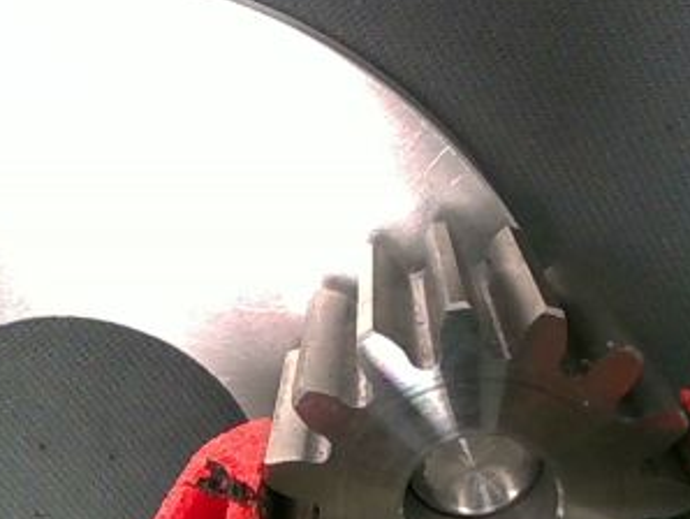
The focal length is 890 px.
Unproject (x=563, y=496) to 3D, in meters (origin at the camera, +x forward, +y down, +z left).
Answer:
(0.084, 0.022, -0.021)

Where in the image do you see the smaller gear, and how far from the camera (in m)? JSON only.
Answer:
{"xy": [473, 494], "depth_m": 0.091}

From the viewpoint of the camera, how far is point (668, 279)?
0.122 m

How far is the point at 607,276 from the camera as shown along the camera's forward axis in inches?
4.80

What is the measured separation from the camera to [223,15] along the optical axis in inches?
4.06

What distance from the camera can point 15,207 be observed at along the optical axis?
11.1 centimetres

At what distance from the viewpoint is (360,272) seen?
0.347 ft

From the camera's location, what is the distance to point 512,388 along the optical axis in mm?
81

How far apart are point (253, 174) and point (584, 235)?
0.046m

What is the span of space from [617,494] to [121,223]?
0.066 m

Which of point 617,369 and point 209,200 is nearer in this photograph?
point 617,369

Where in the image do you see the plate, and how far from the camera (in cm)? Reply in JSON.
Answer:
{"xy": [107, 142], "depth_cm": 10.8}

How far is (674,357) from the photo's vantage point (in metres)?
0.126

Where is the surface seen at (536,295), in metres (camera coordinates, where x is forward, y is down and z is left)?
(0.084, 0.003, -0.018)

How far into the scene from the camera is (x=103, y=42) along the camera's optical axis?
0.342 feet

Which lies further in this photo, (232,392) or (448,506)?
(232,392)

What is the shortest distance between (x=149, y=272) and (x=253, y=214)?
1.5 centimetres
